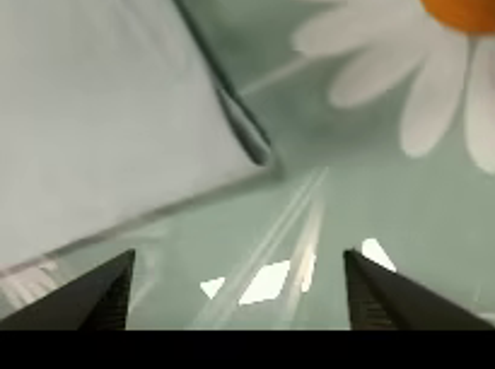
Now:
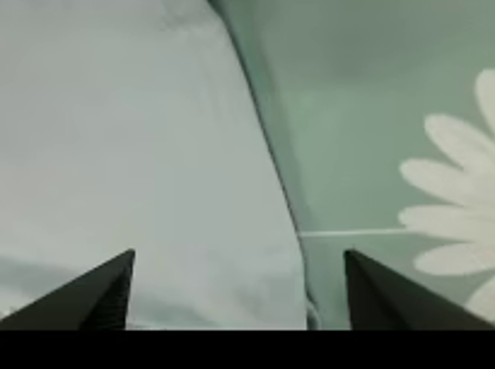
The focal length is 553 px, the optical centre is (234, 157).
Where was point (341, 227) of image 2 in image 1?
[251, 78]
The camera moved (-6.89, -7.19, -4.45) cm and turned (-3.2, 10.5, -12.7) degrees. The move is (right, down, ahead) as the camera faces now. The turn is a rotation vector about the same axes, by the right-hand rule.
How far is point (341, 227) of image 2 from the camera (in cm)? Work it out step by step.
Match in image 1: (251, 78)
Lens distortion: small
Corrected for the turn = (251, 78) rotated by (3.2, -10.5, 12.7) degrees = (170, 40)
Disparity in y = 40 - 227 = -187 px
Pixels from centre = 40 - 157 = -117 px
Depth = (focal length * move down - pixels from centre * move ahead) / disparity = (553 * (-7.19) - (-117) * (-4.45)) / (-187) = (-3976.07 - 520.65) / (-187) = -4496.72 / (-187) = 24.0 cm
